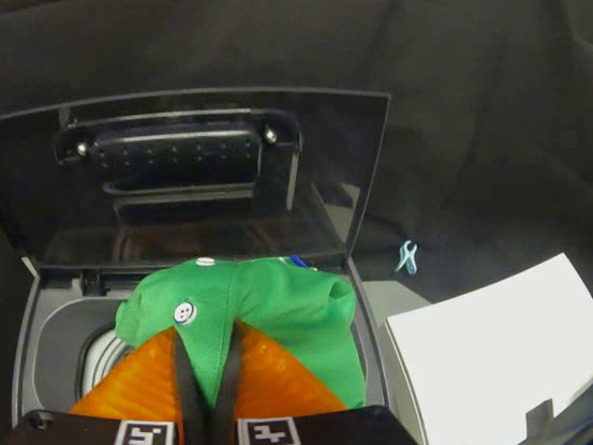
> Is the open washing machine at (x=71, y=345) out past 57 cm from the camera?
no
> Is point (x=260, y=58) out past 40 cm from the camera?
yes
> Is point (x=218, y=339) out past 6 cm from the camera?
yes
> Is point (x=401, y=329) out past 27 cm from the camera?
yes
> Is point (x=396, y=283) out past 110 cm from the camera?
yes
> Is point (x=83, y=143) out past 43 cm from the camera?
no
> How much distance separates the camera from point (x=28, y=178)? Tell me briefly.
Point (x=28, y=178) lies at roughly 24.9 cm from the camera.
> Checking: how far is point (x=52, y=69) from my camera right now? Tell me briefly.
Point (x=52, y=69) lies at roughly 56.5 cm from the camera.
